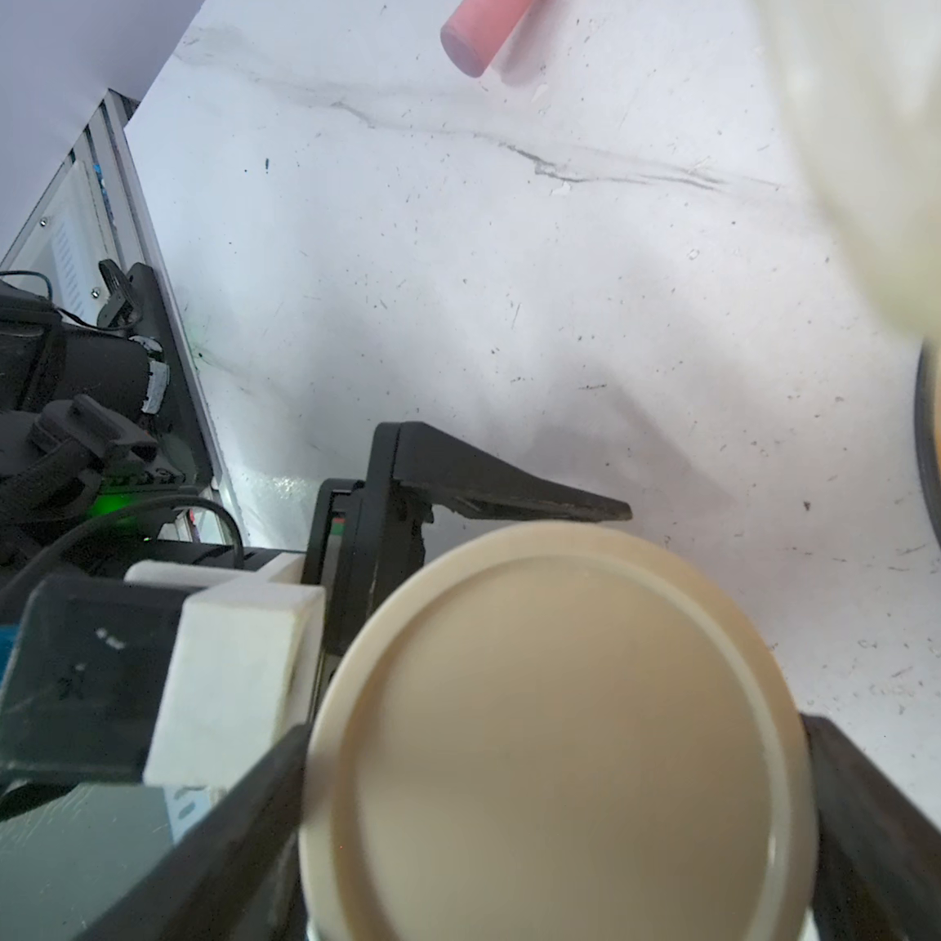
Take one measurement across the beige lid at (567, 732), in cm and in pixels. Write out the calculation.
Actual size ≈ 7.6 cm
Edges: (314, 732), (802, 732)
Size in pixels = 802 - 314 = 488 px
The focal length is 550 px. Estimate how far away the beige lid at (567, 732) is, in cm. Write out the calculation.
Distance = focal length · actual size / size in pixels = 550 · 7.6 / 488 = 8.6 cm
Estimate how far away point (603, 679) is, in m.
0.09
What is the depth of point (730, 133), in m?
0.23
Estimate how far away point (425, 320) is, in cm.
29.3
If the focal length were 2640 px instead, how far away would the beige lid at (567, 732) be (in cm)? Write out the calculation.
Distance = focal length · actual size / size in pixels = 2640 · 7.6 / 488 = 41.1 cm
